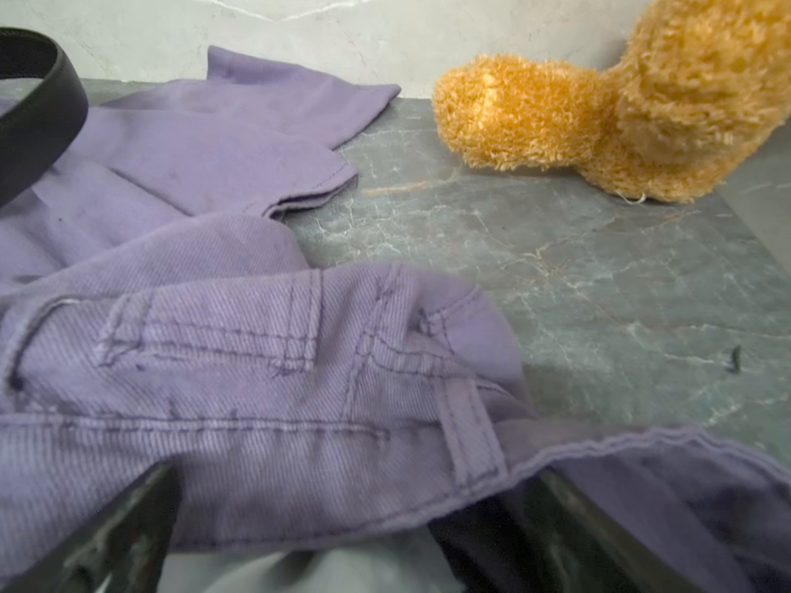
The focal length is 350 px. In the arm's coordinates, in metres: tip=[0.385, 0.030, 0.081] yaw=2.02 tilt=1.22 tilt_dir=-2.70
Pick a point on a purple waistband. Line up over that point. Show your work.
Purple waistband: pixel (251, 432)
Spot straight below the gripper: (354, 533)
Offset right in the image ≈ -0.030 m
Offset up in the image ≈ 0.010 m
Image right, in the arm's axes = (cos(yaw), sin(yaw)) = (cos(2.02), sin(2.02)) = (-0.434, 0.901)
Image up, in the arm's axes = (-sin(yaw), cos(yaw)) = (-0.901, -0.434)
Move = offset right × image right + offset up × image up = -0.030 × (-0.434, 0.901) + 0.010 × (-0.901, -0.434) = (0.004, -0.031) m
Target = tip + move = (0.385, 0.030) + (0.004, -0.031) = (0.389, -0.001) m
Length of the move = √(0.004² + (-0.031)²) = 0.031 m
Lined up to begin with (within 0.02 m)? 0.031 ≥ 0.02, so no
